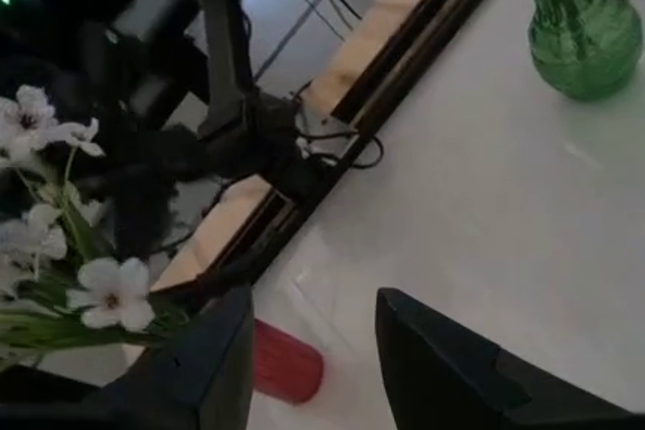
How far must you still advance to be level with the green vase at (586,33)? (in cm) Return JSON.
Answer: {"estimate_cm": 28.7}
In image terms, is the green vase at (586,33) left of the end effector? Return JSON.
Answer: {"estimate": false}
